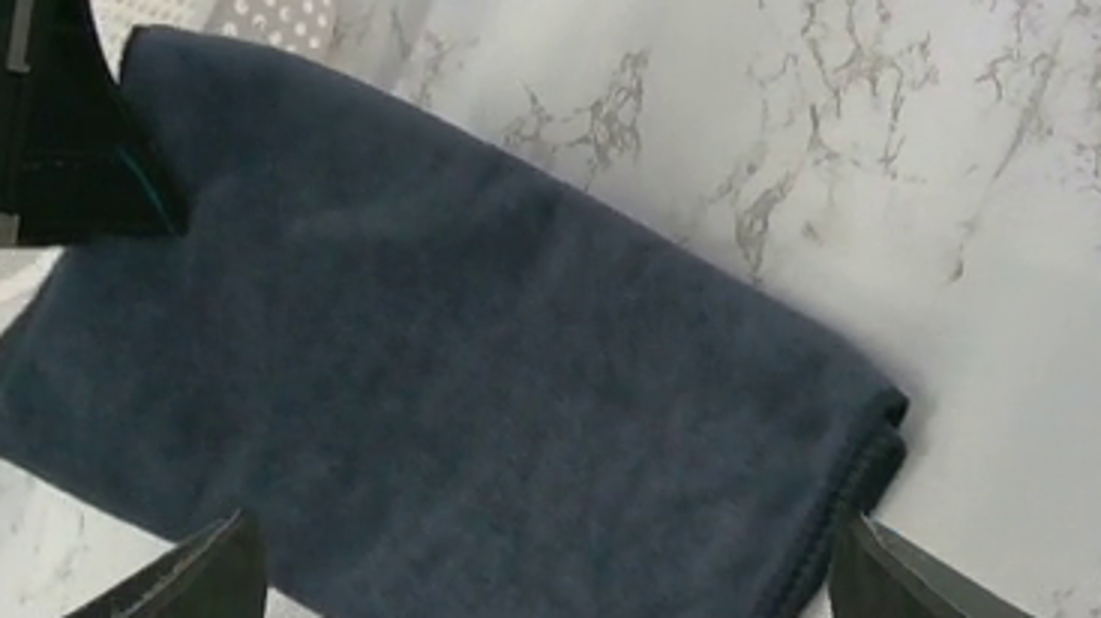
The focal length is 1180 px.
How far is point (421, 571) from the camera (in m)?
0.40
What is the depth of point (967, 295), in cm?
36.3
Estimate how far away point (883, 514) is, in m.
0.36
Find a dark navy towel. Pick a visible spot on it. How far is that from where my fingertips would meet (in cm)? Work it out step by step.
Where the fingertips would meet: pixel (544, 551), depth ≈ 14.9 cm
Dark navy towel: pixel (526, 445), depth ≈ 39.7 cm
Ahead = object depth - fingertip depth = 39.7 - 14.9 = 24.8 cm
Right of the fingertips ≈ -0.9 cm
Down from the fingertips ≈ -0.1 cm
Straight-line distance = sqrt(ahead^2 + right^2 + down^2) = sqrt(24.8^2 + (-0.9)^2 + (-0.1)^2) = 24.8 cm
